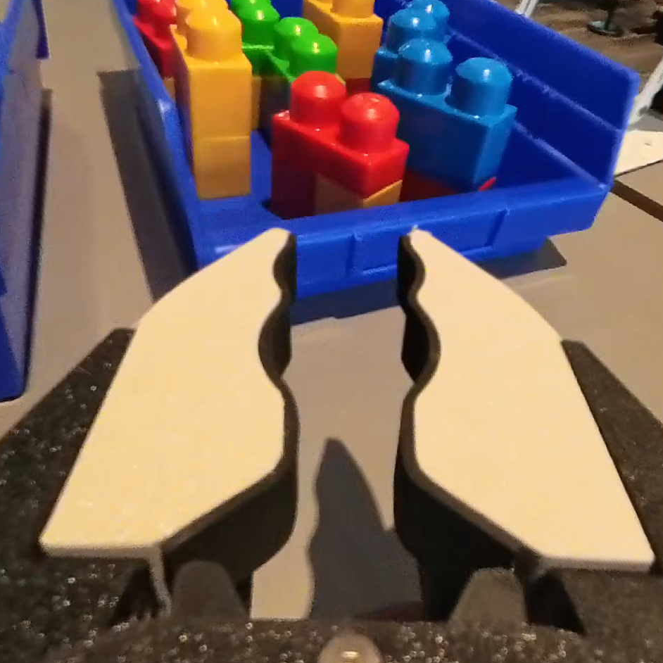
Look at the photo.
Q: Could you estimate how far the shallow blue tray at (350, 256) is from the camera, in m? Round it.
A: 0.23
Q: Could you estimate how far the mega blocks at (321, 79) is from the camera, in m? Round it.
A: 0.26
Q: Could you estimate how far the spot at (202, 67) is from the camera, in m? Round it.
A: 0.26
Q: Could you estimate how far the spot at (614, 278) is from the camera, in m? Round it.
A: 0.31
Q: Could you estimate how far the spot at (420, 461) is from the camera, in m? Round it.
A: 0.07
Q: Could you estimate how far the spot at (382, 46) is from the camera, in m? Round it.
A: 0.31
